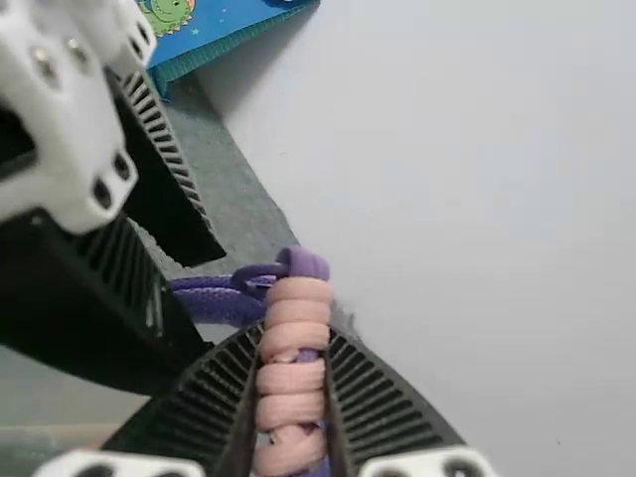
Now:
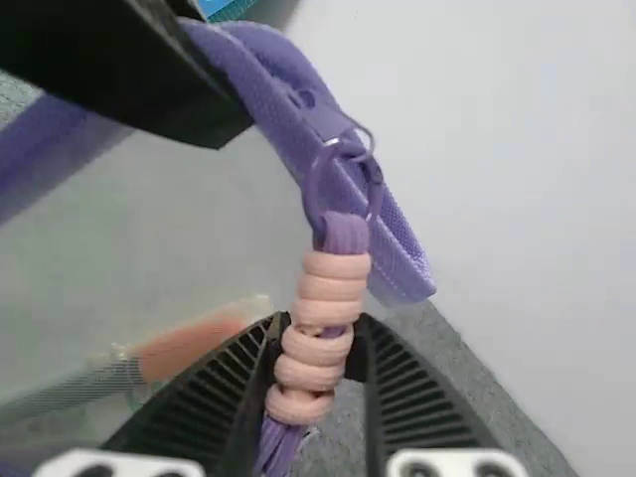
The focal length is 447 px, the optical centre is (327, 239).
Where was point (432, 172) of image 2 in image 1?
[386, 229]
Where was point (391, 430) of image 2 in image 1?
on the gripper
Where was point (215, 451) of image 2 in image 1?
on the gripper
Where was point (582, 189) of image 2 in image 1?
[518, 267]
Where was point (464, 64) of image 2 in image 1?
[426, 135]
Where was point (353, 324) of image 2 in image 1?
on the gripper
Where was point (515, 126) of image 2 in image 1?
[465, 200]
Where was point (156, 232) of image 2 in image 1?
hidden
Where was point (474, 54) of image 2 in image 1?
[436, 128]
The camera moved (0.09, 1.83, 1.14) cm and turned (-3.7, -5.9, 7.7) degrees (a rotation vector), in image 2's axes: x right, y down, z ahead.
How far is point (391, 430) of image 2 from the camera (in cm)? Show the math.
In image 1: it moves with the camera, so can't triangulate
Depth by eye ≈ 8.2 cm
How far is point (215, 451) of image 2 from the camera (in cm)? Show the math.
In image 1: it moves with the camera, so can't triangulate
Depth by eye ≈ 7.8 cm
